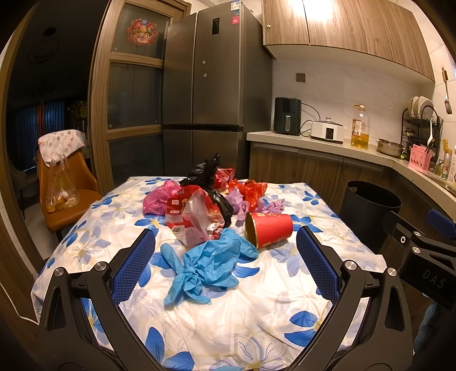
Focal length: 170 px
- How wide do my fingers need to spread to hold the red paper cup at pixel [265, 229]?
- ~2 in
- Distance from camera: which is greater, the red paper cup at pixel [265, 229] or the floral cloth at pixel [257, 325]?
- the red paper cup
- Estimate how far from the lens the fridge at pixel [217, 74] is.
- ~37 in
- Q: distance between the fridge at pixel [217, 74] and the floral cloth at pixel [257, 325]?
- ~46 in
